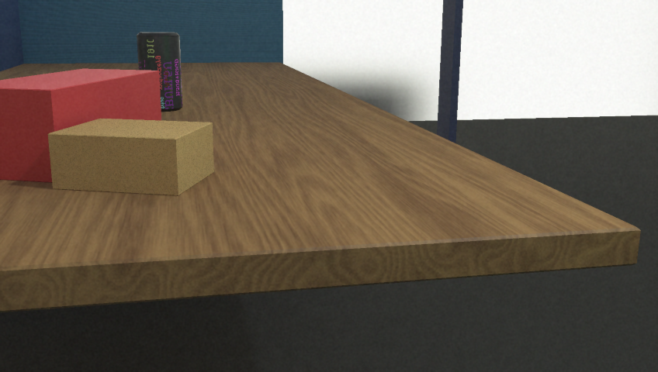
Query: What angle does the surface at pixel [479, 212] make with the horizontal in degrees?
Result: 0
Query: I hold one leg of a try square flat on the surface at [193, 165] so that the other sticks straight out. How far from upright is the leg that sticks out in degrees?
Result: 90
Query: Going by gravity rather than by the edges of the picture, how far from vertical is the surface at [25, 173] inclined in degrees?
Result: 0
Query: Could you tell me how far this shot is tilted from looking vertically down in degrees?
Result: 76
